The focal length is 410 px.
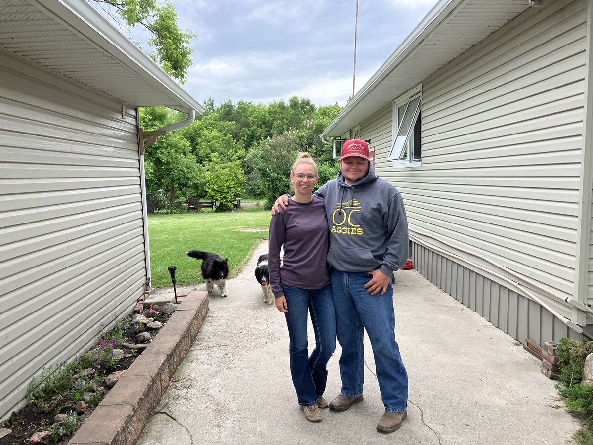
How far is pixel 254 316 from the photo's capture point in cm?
542

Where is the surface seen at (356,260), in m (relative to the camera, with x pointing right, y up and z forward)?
(0.38, -0.24, 2.61)

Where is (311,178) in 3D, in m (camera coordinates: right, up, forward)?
(0.10, 0.29, 2.68)

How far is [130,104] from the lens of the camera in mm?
5574

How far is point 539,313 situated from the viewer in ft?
12.8

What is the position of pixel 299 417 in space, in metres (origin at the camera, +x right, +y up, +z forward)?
(0.02, -1.40, 2.94)

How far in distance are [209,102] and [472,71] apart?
60.7 m

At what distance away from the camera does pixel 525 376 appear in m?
3.46

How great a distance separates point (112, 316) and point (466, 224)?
4624 mm

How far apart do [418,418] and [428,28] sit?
3.91 metres

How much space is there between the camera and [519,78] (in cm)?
421

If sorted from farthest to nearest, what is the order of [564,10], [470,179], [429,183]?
[429,183], [470,179], [564,10]

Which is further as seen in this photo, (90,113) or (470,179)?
(470,179)

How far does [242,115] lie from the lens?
192ft

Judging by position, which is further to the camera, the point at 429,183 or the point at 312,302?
the point at 429,183

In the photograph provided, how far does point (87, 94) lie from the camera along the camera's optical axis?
172 inches

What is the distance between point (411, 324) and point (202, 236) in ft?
31.6

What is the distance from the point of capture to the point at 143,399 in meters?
2.83

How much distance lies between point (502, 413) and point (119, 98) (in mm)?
5206

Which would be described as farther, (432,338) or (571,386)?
(432,338)

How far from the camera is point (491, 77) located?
189 inches

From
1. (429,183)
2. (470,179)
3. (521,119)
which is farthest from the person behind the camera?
(429,183)

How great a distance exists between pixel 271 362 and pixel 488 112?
3.77 m
